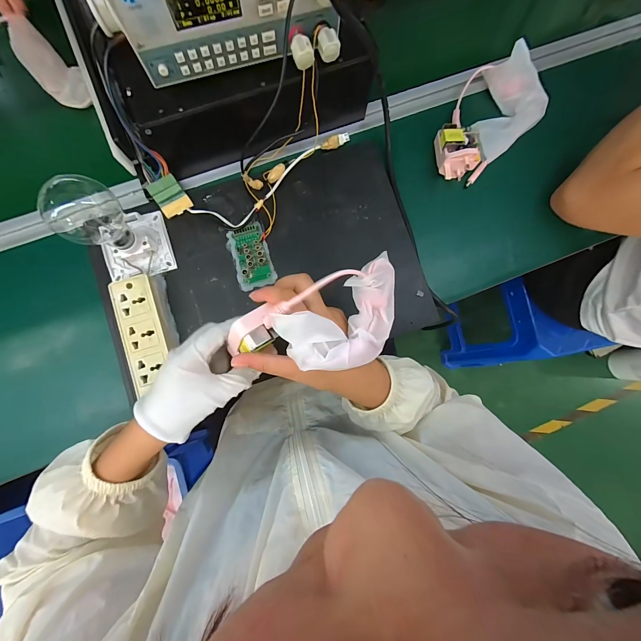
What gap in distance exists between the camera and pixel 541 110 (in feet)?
1.43

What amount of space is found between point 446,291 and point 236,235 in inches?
12.65

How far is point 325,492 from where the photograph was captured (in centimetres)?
25.5

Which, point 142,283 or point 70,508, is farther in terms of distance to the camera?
point 142,283

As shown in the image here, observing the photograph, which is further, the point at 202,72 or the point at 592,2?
the point at 592,2

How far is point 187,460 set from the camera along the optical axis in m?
0.63

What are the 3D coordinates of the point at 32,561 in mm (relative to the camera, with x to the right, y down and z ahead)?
(-280, 233, 274)

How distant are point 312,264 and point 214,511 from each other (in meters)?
0.32

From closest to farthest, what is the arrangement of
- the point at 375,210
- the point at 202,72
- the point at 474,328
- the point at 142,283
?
the point at 202,72, the point at 142,283, the point at 375,210, the point at 474,328

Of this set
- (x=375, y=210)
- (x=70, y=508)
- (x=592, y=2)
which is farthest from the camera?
(x=592, y=2)

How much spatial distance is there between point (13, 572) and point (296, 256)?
1.481 ft

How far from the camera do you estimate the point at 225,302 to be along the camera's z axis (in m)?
0.40

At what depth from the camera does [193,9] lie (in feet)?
0.85

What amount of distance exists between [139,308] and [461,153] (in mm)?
491

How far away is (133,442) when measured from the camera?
29.4cm

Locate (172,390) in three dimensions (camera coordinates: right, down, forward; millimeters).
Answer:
(-134, 63, 256)

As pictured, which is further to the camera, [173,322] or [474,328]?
[474,328]

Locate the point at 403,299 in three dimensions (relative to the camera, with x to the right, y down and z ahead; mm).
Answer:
(121, -30, 410)

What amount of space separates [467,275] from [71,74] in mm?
639

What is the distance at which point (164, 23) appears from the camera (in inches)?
10.20

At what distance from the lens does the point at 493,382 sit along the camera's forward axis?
1191 millimetres

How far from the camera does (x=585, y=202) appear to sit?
0.41 m

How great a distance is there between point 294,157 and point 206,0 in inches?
6.89
